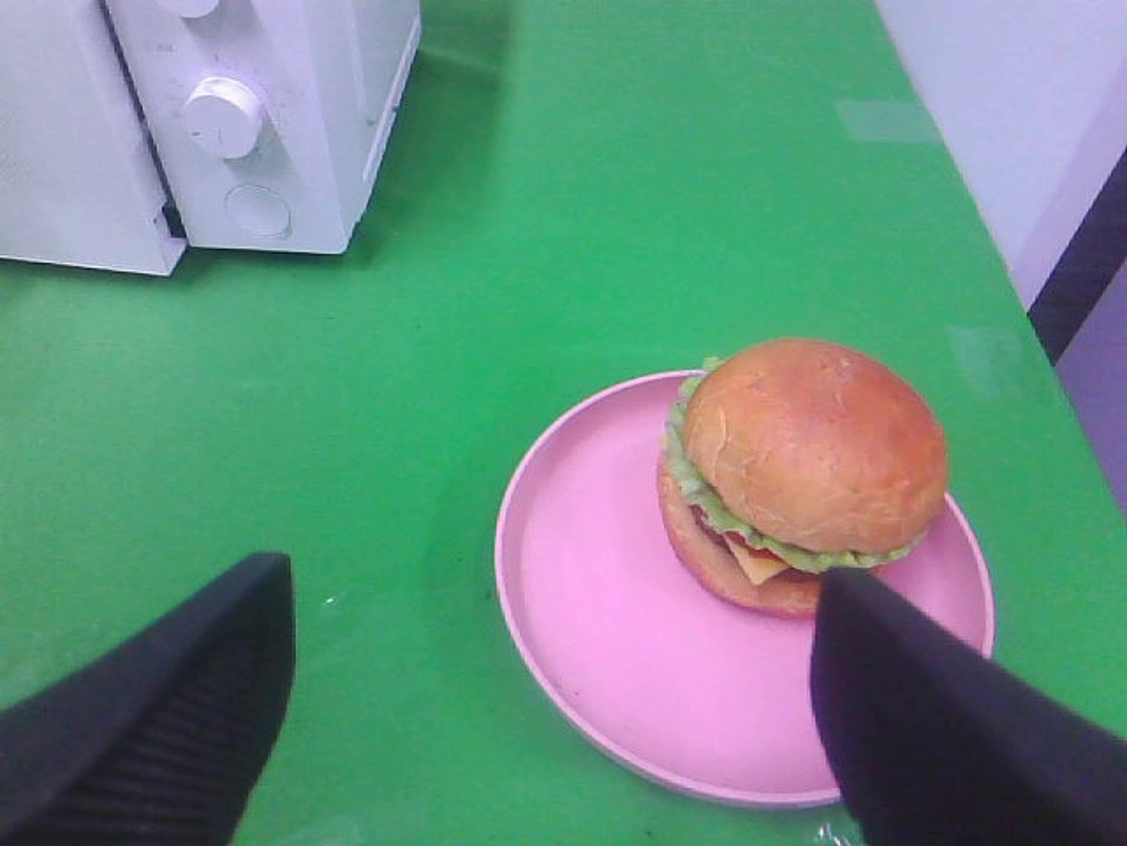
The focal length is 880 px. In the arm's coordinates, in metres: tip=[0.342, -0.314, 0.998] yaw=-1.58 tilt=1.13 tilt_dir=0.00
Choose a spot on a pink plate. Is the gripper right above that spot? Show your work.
Pink plate: at (687, 644)
Spot straight below the gripper: below the image
Offset right in the image ≈ 0.054 m
Offset up in the image ≈ 0.119 m
Image right, in the arm's axes = (cos(yaw), sin(yaw)) = (cos(-1.58), sin(-1.58)) = (-0.009, -1.000)
Image up, in the arm's axes = (-sin(yaw), cos(yaw)) = (1.000, -0.009)
Move = offset right × image right + offset up × image up = 0.054 × (-0.009, -1.000) + 0.119 × (1.000, -0.009) = (0.119, -0.055) m
New position = tip + move = (0.342, -0.314) + (0.119, -0.055) = (0.461, -0.369) m
Distance to move = √(0.119² + (-0.055)²) = 0.131 m
Lined up (within 0.02 m)? 0.131 ≥ 0.02, so no
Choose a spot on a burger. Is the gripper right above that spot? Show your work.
Burger: at (802, 466)
Spot straight below the gripper: below the image
Offset right in the image ≈ 0.091 m
Offset up in the image ≈ 0.145 m
Image right, in the arm's axes = (cos(yaw), sin(yaw)) = (cos(-1.58), sin(-1.58)) = (-0.009, -1.000)
Image up, in the arm's axes = (-sin(yaw), cos(yaw)) = (1.000, -0.009)
Move = offset right × image right + offset up × image up = 0.091 × (-0.009, -1.000) + 0.145 × (1.000, -0.009) = (0.144, -0.092) m
New position = tip + move = (0.342, -0.314) + (0.144, -0.092) = (0.486, -0.406) m
Distance to move = √(0.144² + (-0.092)²) = 0.171 m
Lined up (within 0.02 m)? 0.171 ≥ 0.02, so no
